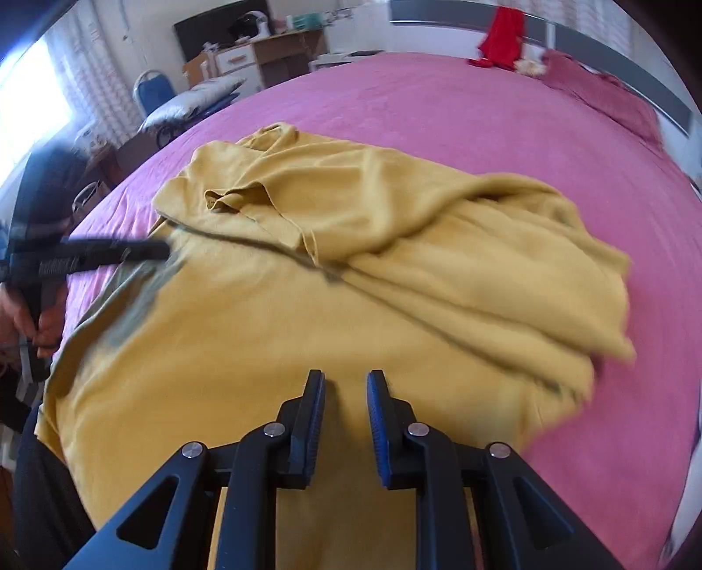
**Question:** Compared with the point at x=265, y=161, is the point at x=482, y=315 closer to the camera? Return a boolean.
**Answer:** True

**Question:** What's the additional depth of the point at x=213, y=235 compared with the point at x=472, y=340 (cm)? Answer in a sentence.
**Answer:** How much farther the point at x=213, y=235 is than the point at x=472, y=340 from the camera: 7.4 centimeters.

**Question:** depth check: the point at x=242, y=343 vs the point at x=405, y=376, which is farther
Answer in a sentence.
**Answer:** Of the point at x=242, y=343 and the point at x=405, y=376, the one sitting further away is the point at x=242, y=343.

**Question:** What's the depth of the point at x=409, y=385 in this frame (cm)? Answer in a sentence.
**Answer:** The range from the camera to the point at x=409, y=385 is 11.9 centimeters.

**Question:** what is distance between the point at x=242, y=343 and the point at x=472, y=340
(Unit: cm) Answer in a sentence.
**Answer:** The point at x=472, y=340 lies at a distance from the point at x=242, y=343 of about 12.0 centimeters.

